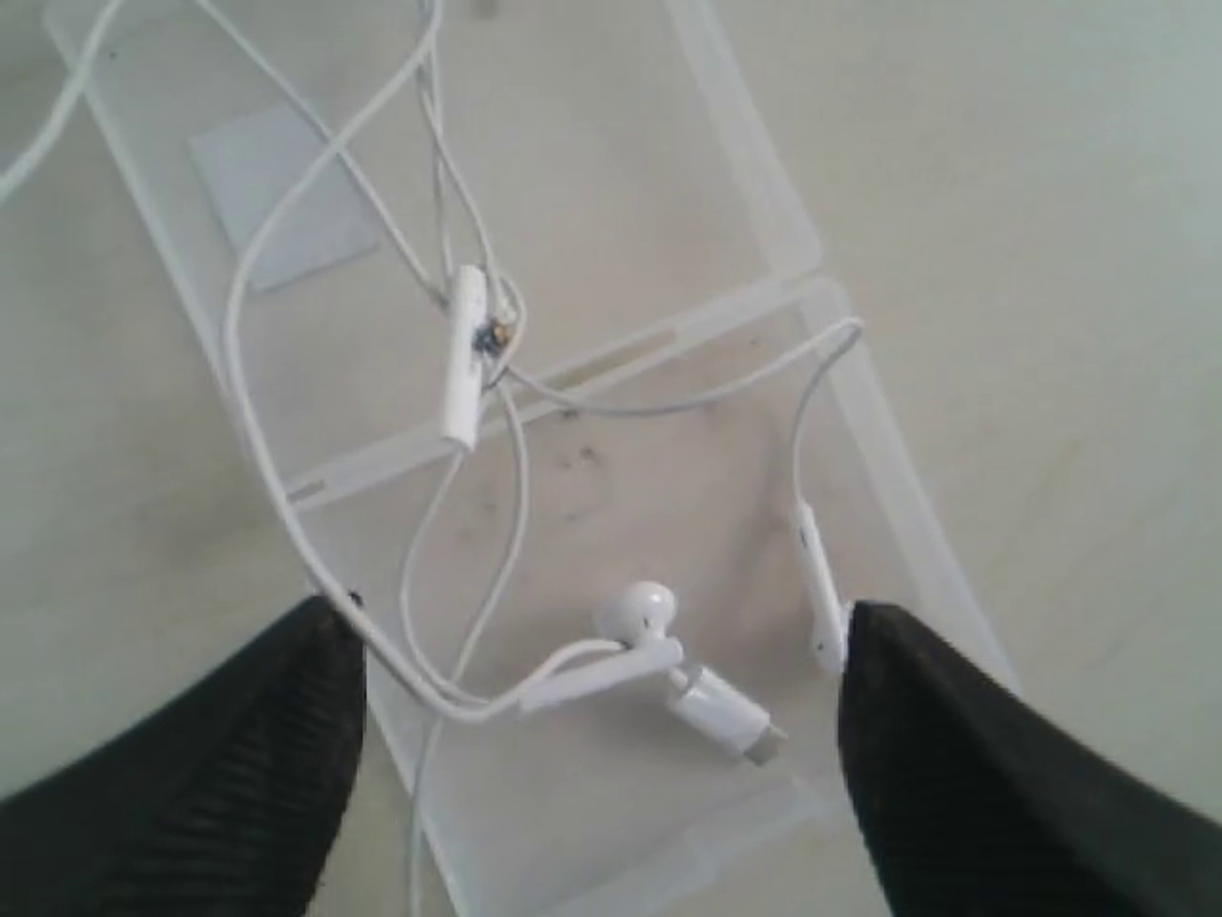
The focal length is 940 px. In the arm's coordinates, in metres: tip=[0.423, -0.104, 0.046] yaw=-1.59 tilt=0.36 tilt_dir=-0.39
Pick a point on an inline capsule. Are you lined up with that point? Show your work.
Inline capsule: at (463, 352)
Spot straight below the gripper: (570, 571)
Error right in the image ≈ -0.021 m
Error up in the image ≈ 0.042 m
Image right, in the arm's axes = (cos(yaw), sin(yaw)) = (cos(-1.59), sin(-1.59)) = (-0.019, -1.000)
Image up, in the arm's axes = (-sin(yaw), cos(yaw)) = (1.000, -0.019)
Move = error right · image right + error up · image up = -0.021 · (-0.019, -1.000) + 0.042 · (1.000, -0.019) = (0.042, 0.020) m
Target = tip + move = (0.423, -0.104) + (0.042, 0.020) = (0.465, -0.084) m
Length of the move = √(0.042² + 0.020²) = 0.047 m
Lined up (within 0.02 m)? 0.047 ≥ 0.02, so no
